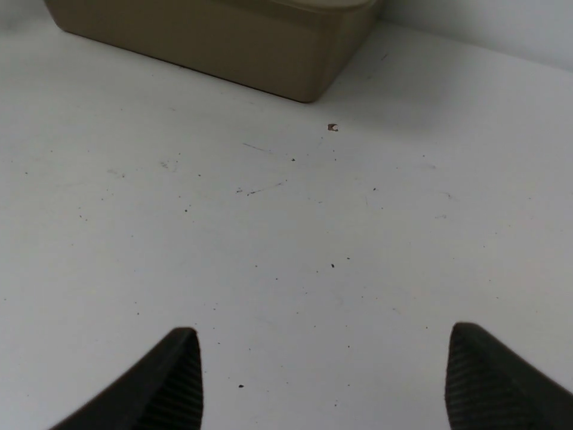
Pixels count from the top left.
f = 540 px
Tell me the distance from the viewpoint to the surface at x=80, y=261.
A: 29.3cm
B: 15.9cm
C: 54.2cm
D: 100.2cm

A: 29.3cm

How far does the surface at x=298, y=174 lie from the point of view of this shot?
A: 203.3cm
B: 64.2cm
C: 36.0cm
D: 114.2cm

C: 36.0cm

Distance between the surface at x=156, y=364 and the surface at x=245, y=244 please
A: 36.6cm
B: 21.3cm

B: 21.3cm

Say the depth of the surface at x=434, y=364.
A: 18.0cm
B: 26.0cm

B: 26.0cm

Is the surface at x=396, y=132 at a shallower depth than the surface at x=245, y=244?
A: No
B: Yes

A: No

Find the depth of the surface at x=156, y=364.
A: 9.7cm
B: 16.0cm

A: 9.7cm

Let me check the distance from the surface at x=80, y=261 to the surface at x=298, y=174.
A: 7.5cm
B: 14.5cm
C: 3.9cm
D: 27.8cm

B: 14.5cm

